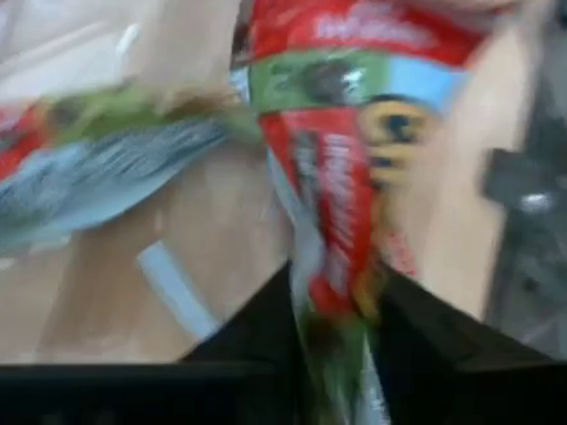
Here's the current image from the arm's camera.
How far is the red-and-green granola bar at pixel [340, 206] from where the picture was taken?
Answer: about 74 mm
Vertically, in the tool's frame, how far is it from the tool tip's line to the red-and-green granola bar at pixel [340, 206]?
Answer: up 28 mm
